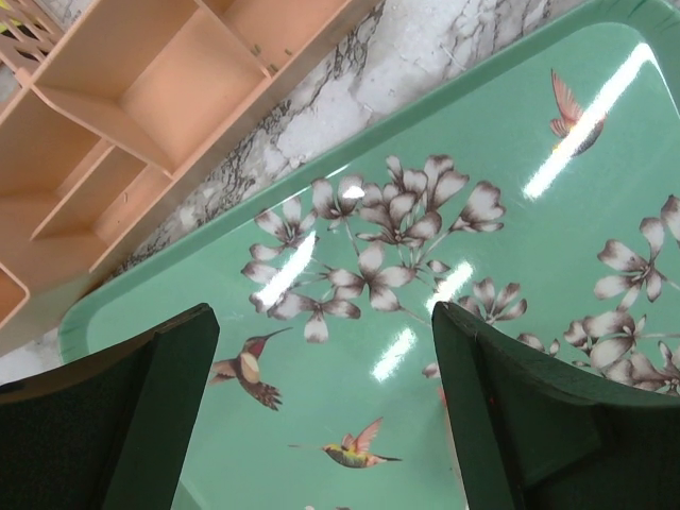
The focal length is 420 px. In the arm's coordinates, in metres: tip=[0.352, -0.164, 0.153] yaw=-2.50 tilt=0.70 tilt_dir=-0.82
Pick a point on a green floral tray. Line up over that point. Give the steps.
Green floral tray: at (515, 199)
Going straight down, the gripper lands at: (349, 254)
Offset right in the picture ≈ 0.106 m
Offset up in the picture ≈ 0.036 m
Picture right, in the arm's axes = (cos(yaw), sin(yaw)) = (cos(-2.50), sin(-2.50)) = (-0.801, -0.598)
Picture up, in the arm's axes = (-sin(yaw), cos(yaw)) = (0.598, -0.801)
Move = offset right × picture right + offset up × picture up = 0.106 × (-0.801, -0.598) + 0.036 × (0.598, -0.801) = (-0.063, -0.092) m
Target = tip + move = (0.352, -0.164) + (-0.063, -0.092) = (0.289, -0.256) m
Distance to move = √((-0.063)² + (-0.092)²) = 0.112 m
Lined up before the move (within 0.02 m)? 0.112 ≥ 0.02, so no
